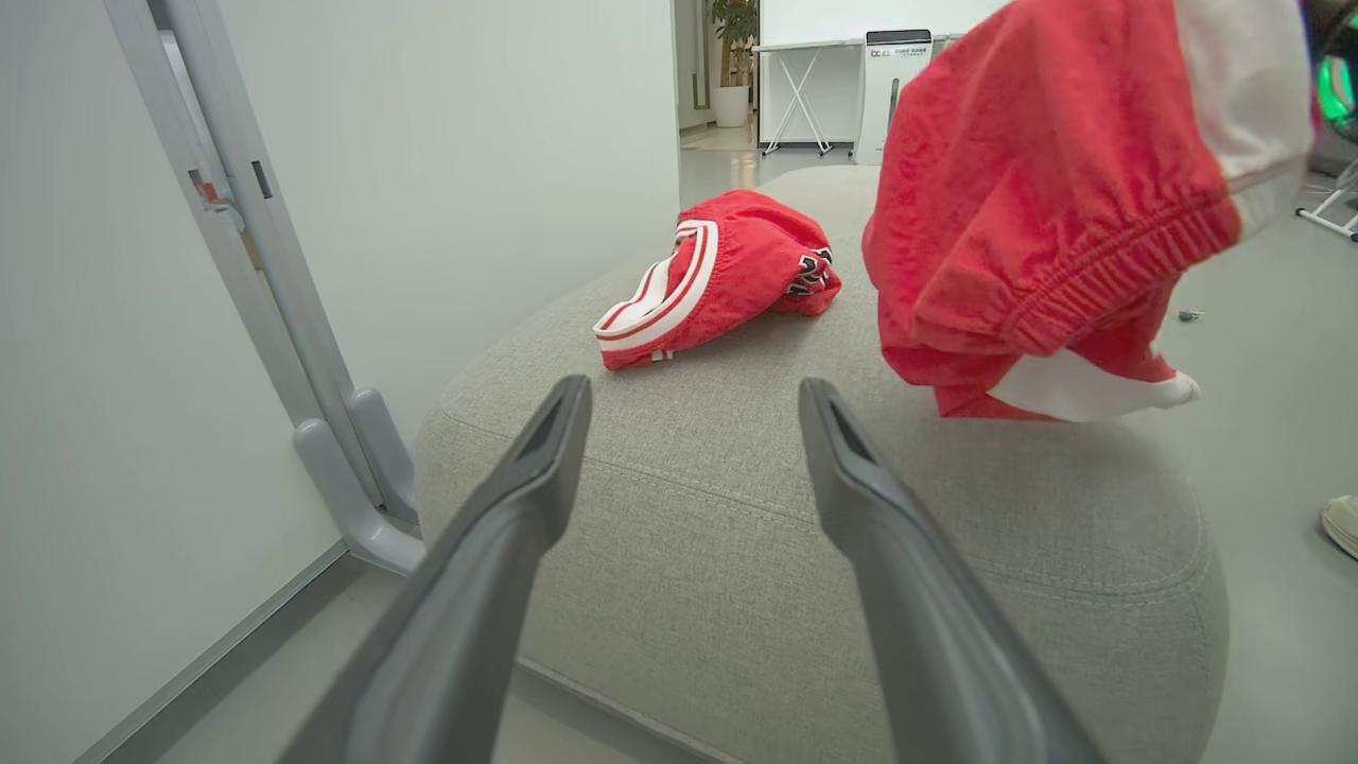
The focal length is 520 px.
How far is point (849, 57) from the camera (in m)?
3.156
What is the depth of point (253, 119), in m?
0.466
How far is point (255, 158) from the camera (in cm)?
47.2
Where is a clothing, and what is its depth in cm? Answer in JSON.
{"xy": [747, 266], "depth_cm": 34.7}
